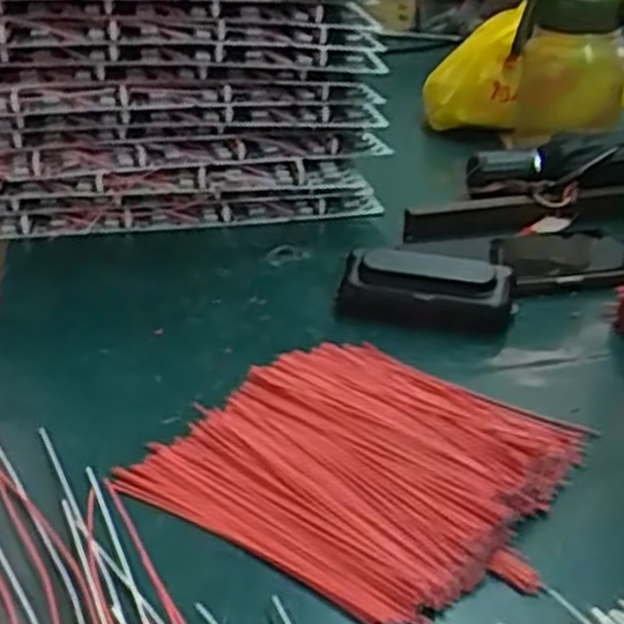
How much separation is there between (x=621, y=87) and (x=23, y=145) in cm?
51.1

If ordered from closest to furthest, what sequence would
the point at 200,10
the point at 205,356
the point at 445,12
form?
the point at 205,356
the point at 200,10
the point at 445,12

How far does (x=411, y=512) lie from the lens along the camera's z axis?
0.368 m

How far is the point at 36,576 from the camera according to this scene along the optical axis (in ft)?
1.129

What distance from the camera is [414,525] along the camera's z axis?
0.363 m

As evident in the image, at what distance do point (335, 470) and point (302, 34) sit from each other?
14.61 inches

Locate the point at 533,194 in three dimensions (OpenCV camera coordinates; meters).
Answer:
(0.167, -0.088, 0.672)

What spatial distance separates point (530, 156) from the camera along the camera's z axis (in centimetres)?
69.5

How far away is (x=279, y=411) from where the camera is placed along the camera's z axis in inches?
16.86

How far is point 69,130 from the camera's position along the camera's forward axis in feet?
2.170

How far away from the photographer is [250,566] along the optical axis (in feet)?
1.163

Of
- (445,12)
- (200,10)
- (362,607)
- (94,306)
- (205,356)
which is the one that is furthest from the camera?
(445,12)

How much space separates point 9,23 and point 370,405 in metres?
0.389

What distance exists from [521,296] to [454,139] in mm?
326

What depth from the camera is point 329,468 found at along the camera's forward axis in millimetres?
397

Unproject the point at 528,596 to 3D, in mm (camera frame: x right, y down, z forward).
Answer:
(86, 113, 347)

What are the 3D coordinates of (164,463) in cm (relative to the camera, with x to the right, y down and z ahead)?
(-6.8, 7.1, 40.9)

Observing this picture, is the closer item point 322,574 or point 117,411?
point 322,574

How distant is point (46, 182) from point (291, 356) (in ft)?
0.954

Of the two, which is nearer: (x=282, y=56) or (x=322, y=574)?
(x=322, y=574)

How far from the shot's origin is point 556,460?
0.408m

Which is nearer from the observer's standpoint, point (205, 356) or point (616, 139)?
point (205, 356)

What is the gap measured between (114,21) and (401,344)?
314 mm
